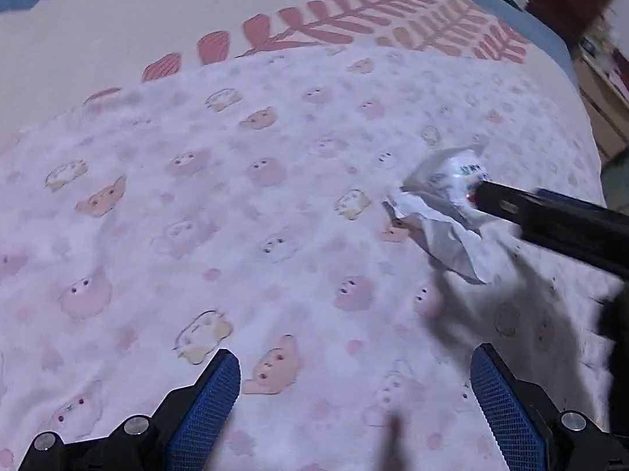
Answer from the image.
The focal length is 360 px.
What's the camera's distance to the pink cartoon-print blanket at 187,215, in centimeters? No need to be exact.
19 centimeters

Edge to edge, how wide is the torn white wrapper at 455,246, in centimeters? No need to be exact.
3 centimeters

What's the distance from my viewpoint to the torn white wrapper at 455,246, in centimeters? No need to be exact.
25 centimeters

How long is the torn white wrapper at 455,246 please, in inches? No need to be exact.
4 inches

